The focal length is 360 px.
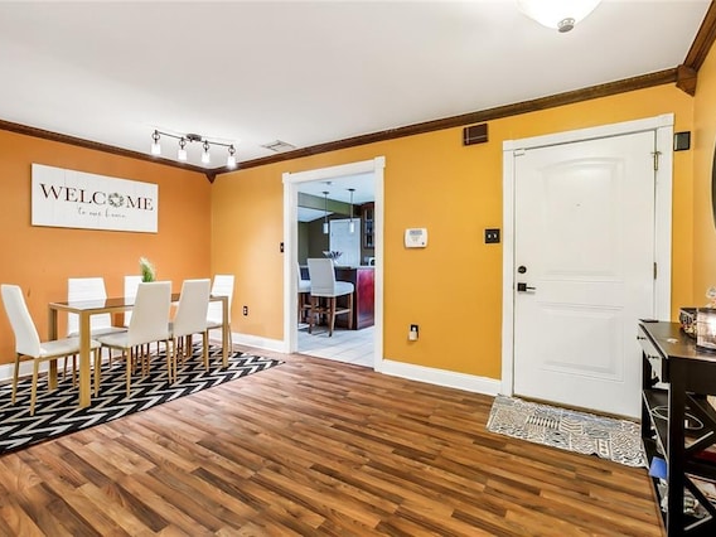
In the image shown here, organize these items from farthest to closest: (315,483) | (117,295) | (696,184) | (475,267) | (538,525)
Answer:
1. (117,295)
2. (475,267)
3. (696,184)
4. (315,483)
5. (538,525)

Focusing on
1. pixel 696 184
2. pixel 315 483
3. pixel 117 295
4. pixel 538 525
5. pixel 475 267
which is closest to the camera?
pixel 538 525

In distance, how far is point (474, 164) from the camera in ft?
10.5

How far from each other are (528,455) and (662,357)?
3.55ft

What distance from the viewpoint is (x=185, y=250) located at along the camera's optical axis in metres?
5.05

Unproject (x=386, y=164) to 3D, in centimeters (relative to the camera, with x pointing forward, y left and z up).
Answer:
(374, -29, 107)

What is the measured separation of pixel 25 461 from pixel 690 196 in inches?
175

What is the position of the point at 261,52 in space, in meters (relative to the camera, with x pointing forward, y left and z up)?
(2.27, 0.60, 1.34)

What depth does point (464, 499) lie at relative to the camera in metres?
1.78

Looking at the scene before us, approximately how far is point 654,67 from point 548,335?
1992 millimetres

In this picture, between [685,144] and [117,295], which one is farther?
[117,295]

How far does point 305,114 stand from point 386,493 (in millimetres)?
2953

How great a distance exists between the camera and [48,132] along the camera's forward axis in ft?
12.3

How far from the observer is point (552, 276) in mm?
2869

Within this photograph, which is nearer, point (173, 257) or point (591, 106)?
point (591, 106)

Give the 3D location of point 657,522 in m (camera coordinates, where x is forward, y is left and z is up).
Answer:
(1.61, -1.34, -1.13)

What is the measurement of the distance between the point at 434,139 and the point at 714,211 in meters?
2.13

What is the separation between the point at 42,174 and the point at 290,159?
8.28 feet

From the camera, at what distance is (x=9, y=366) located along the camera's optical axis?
3.56m

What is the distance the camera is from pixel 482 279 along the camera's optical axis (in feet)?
10.4

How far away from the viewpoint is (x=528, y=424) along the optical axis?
2568mm

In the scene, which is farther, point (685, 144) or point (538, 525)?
point (685, 144)

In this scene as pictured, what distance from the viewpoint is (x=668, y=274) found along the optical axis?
2.46 metres
